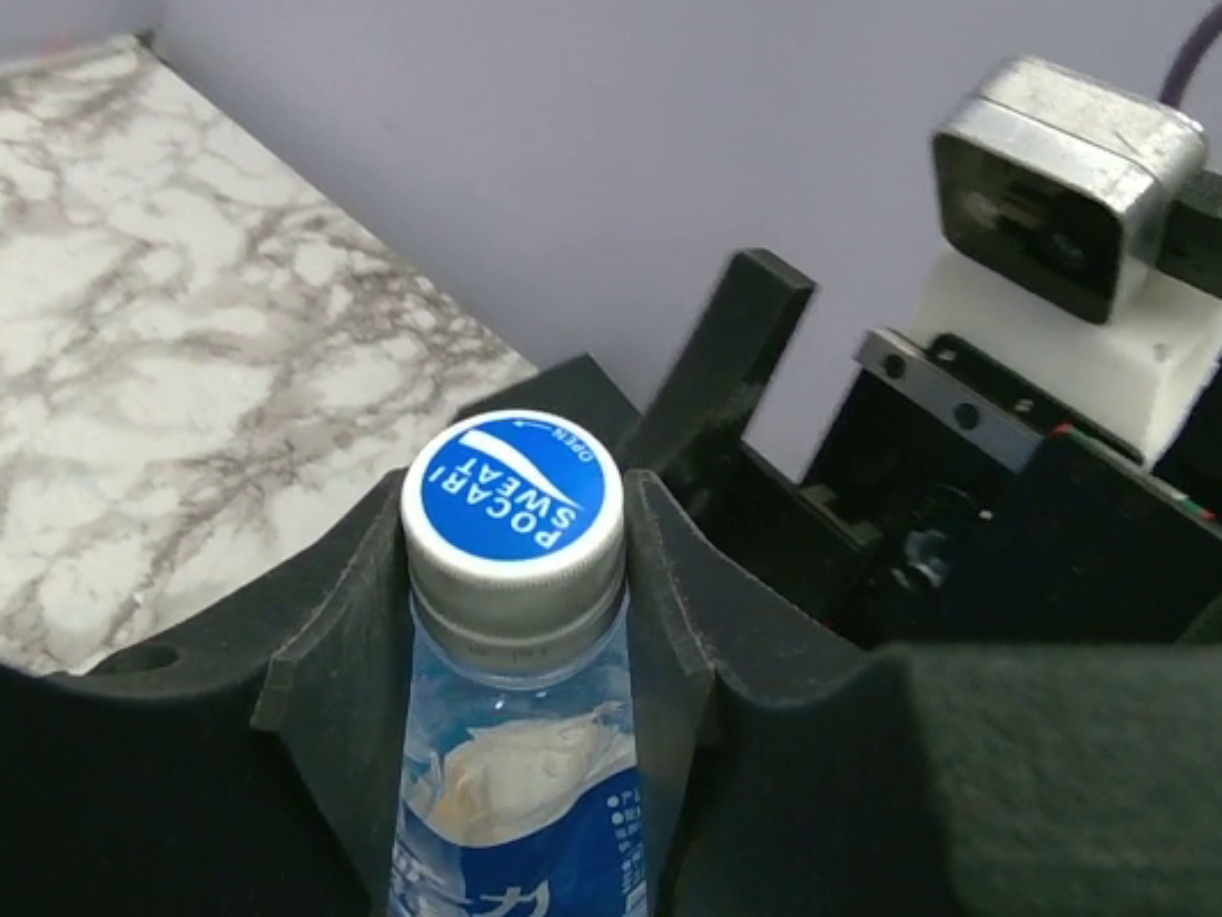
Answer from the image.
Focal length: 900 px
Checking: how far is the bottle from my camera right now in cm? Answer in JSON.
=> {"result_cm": 13.1}
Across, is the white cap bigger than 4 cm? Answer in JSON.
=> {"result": false}
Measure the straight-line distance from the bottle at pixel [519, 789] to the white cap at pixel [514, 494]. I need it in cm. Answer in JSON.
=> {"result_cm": 4.6}
